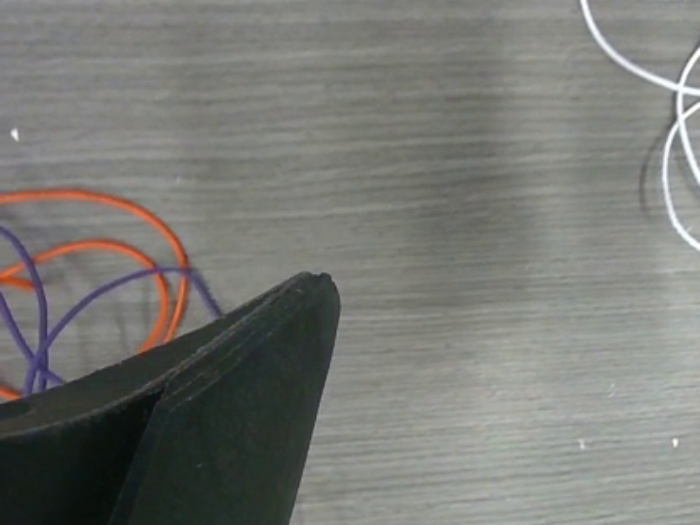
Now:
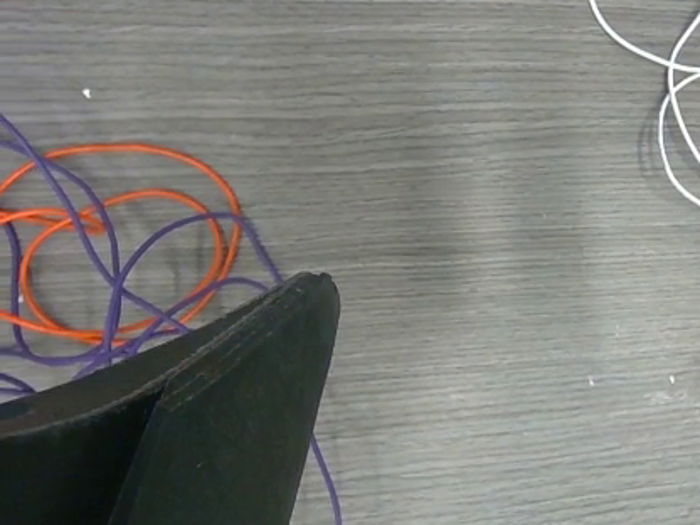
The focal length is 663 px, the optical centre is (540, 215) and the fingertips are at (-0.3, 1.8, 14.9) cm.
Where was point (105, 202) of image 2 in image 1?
[38, 256]
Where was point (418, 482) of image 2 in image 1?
out of view
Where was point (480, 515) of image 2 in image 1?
out of view
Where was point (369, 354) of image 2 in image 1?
[333, 414]
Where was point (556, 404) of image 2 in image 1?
[542, 469]
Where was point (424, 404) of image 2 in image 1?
[396, 468]
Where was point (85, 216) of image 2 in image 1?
[15, 273]
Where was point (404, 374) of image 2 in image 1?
[373, 436]
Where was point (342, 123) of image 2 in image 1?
[298, 163]
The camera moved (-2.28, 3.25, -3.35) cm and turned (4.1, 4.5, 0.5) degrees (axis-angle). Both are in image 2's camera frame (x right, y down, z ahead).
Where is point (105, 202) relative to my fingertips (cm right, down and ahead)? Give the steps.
Match in image 1: (38, 256)
Lens distortion: small
Without the rotation = (38, 256) rotated by (-4.1, -4.5, -0.5) degrees = (-53, 313)
Disparity in x = -53 - 105 = -158 px
Pixels from centre = -53 - 540 = -593 px
Depth = (focal length · move right - pixels from centre · move ahead) / disparity = (663 · (-2.28) - (-593) · (-3.35)) / (-158) = (-1511.64 - 1986.55) / (-158) = -3498.19 / (-158) = 22.1 cm
Right of the camera ≈ -14.7 cm
Down from the camera ≈ -0.4 cm
Offset = (right, down, depth) - fingertips = (-14.7, -0.4, 22.1) - (-0.3, 1.8, 14.9) = (-14.4, -2.2, 7.2) cm
Between the fingers? no
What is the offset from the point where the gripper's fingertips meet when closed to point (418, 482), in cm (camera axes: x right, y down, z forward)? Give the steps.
Match in image 1: out of view, so can't triangulate
Depth ≈ 24.9 cm
Right of the camera = (x - centre x) · depth / focal length = (418 - 540) · 24.9 / 663 = -4.6 cm
Down from the camera = (y - centre y) · depth / focal length = (482 - 215) · 24.9 / 663 = 10.0 cm
Offset = (right, down, depth) - fingertips = (-4.6, 10.0, 24.9) - (-0.3, 1.8, 14.9) = (-4.3, 8.2, 10.0) cm
Between the fingers? no
